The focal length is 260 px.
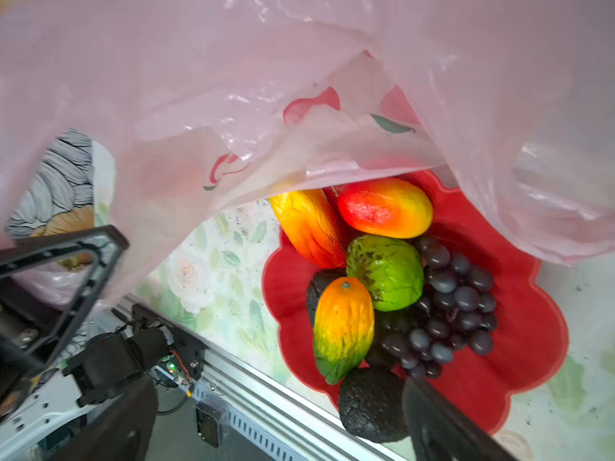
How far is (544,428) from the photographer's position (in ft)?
0.835

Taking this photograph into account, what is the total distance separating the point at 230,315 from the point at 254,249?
0.116 m

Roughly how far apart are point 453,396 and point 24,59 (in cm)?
37.2

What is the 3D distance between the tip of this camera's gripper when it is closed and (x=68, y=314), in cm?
12.9

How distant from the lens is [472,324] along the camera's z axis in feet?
0.727

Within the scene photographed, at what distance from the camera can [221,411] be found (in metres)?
0.417

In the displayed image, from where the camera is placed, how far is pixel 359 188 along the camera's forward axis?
0.224m

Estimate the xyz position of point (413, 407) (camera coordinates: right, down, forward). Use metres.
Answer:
(0.035, 0.056, 0.088)

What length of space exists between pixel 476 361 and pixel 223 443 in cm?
43.7

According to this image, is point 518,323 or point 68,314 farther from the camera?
point 518,323

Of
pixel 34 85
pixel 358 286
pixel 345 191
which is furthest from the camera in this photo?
pixel 345 191

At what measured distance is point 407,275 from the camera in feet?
0.743

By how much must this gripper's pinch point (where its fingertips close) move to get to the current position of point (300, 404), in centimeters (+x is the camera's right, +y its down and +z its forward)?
(0.0, 18.1, 27.3)

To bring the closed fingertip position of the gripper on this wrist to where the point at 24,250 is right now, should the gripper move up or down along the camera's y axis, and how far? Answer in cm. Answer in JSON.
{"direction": "up", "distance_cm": 4.6}

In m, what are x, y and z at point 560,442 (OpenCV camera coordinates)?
(0.228, 0.180, 0.251)

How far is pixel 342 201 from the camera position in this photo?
9.19 inches

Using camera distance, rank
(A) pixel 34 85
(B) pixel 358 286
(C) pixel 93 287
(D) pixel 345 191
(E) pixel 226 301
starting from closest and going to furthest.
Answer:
(A) pixel 34 85, (C) pixel 93 287, (B) pixel 358 286, (D) pixel 345 191, (E) pixel 226 301

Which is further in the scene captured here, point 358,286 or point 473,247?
point 473,247

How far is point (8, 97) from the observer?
0.343ft

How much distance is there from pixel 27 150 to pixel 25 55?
0.040 m

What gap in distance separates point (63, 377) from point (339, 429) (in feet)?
1.277

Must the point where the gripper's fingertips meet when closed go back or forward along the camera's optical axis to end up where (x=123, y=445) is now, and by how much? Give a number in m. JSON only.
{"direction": "back", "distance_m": 0.026}

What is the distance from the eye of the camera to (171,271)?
44.2cm

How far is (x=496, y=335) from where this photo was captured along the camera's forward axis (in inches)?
9.54

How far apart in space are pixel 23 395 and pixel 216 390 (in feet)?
1.148

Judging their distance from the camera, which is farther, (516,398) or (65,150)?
(65,150)

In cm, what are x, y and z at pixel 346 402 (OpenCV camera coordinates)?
(3.3, 13.9, 22.1)
